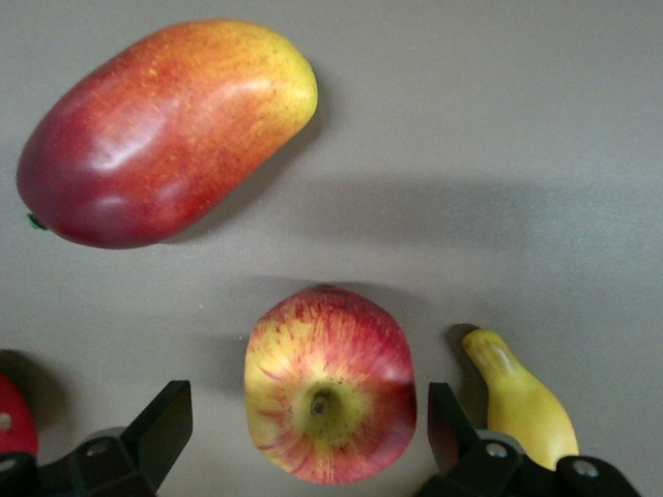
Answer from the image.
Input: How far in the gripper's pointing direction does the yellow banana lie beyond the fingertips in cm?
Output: 1.5 centimetres
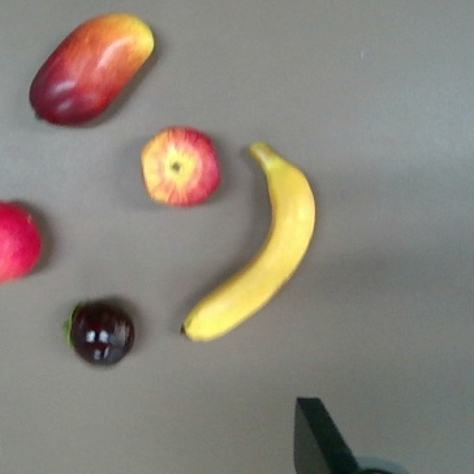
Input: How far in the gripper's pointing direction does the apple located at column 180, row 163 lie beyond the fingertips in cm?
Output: 26.2 centimetres
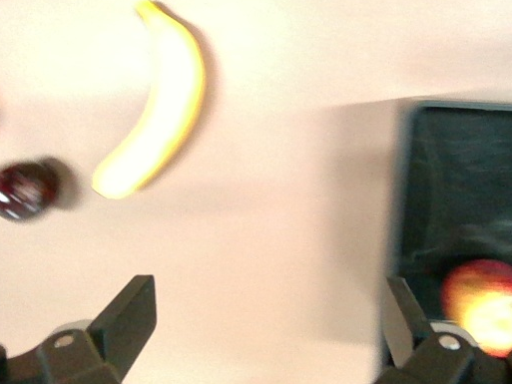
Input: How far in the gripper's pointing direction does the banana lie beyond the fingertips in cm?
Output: 17.8 centimetres
